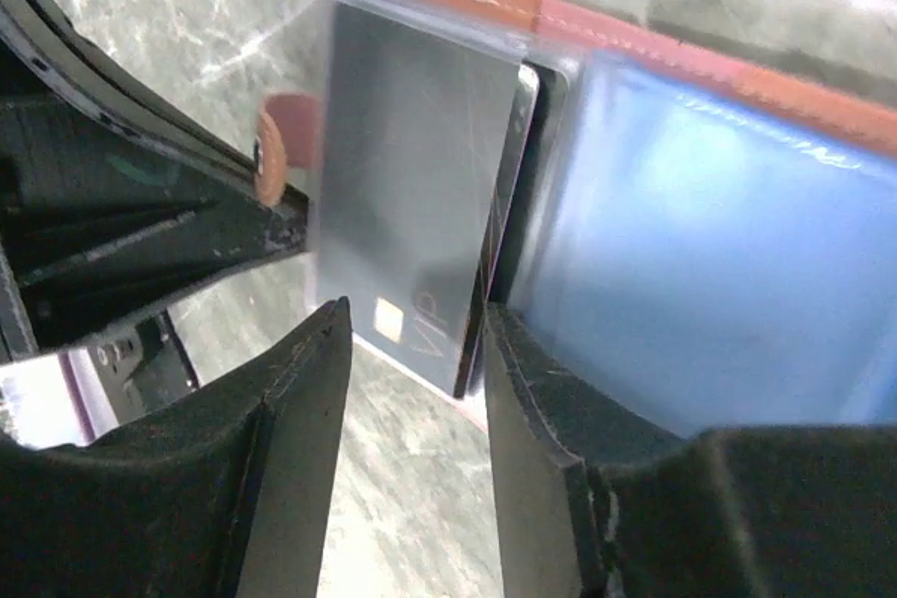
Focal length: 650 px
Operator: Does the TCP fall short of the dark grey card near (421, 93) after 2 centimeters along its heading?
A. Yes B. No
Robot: A.
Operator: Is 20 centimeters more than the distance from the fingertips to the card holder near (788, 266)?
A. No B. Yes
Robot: B.
